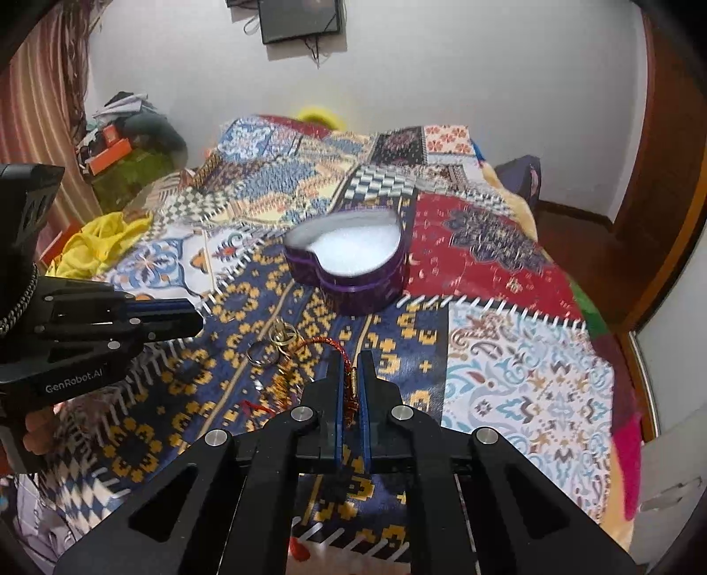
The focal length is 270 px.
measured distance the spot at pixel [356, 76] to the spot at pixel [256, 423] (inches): 57.8
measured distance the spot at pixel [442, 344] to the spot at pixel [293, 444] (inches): 4.4
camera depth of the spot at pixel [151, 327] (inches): 5.0
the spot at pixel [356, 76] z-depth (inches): 41.2
